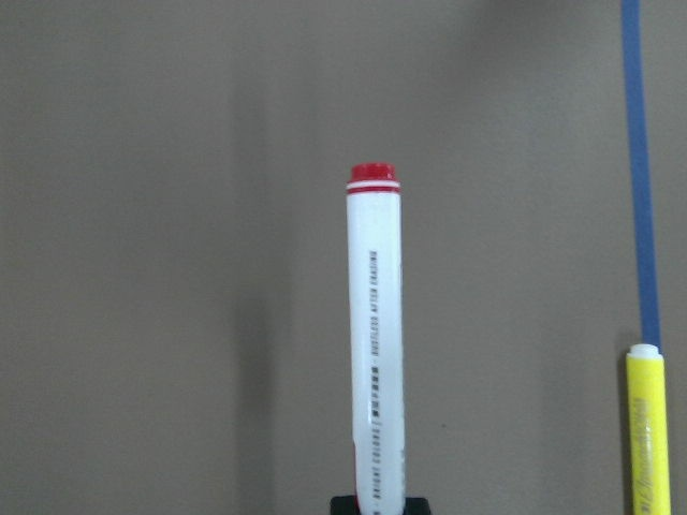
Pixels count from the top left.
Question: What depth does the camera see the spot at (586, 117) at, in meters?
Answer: 0.258 m

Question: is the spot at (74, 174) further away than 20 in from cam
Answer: no

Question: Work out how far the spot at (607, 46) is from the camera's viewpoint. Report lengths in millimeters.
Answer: 261 mm

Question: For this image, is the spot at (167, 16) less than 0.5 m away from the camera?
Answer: yes

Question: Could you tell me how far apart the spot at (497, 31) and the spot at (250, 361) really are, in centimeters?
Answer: 20.9 cm

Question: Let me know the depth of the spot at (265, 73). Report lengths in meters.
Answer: 0.250 m

